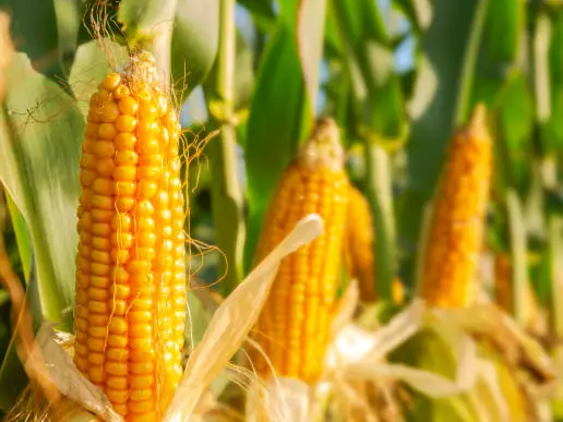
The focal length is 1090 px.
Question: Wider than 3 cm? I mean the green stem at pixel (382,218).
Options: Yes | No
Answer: No

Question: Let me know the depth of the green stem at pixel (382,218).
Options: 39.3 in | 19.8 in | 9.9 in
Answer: 39.3 in

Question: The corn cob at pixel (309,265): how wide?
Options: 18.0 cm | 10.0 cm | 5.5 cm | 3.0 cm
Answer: 5.5 cm

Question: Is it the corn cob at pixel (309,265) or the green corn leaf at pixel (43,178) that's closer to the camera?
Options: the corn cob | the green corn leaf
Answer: the green corn leaf

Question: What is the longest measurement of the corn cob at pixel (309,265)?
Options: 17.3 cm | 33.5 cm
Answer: 17.3 cm

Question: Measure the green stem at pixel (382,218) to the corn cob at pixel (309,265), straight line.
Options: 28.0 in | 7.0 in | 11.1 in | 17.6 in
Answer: 11.1 in

